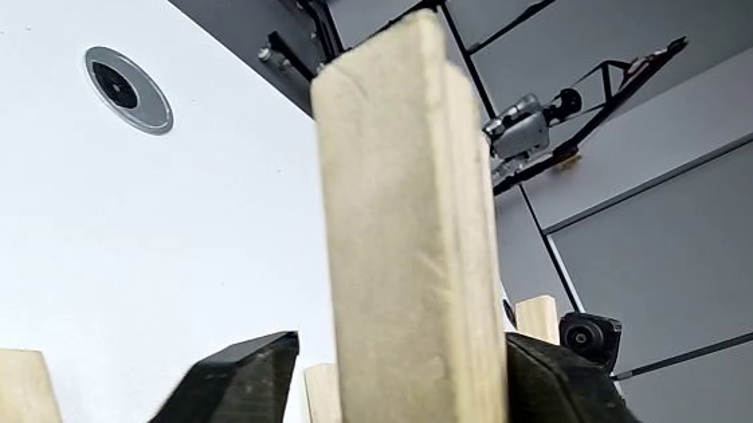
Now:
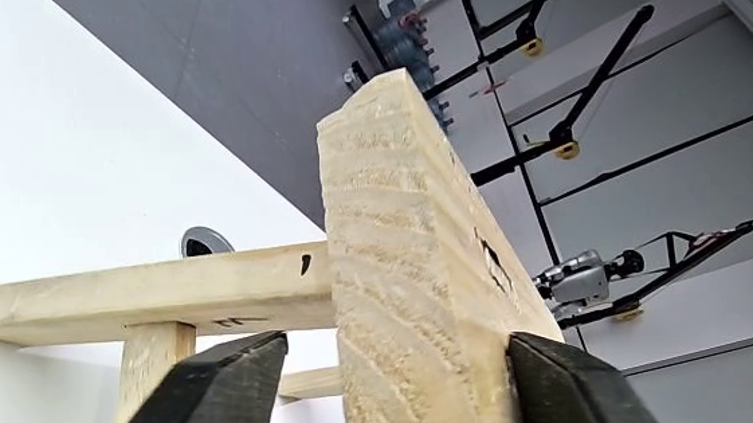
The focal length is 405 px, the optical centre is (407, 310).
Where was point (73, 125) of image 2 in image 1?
out of view
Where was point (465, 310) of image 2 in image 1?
moved
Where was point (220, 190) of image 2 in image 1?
[117, 7]
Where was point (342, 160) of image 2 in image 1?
moved
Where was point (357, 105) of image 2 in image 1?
moved
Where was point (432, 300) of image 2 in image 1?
moved
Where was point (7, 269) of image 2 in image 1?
out of view
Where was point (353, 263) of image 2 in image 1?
moved
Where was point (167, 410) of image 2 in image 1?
on the gripper
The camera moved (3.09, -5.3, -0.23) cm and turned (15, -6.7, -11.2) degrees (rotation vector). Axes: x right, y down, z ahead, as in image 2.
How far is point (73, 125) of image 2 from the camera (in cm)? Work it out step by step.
Same point in image 1: out of view, so can't triangulate
Depth ≈ 23.7 cm
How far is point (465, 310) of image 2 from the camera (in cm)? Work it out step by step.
Same point in image 1: it moved, so can't triangulate
Depth ≈ 8.3 cm
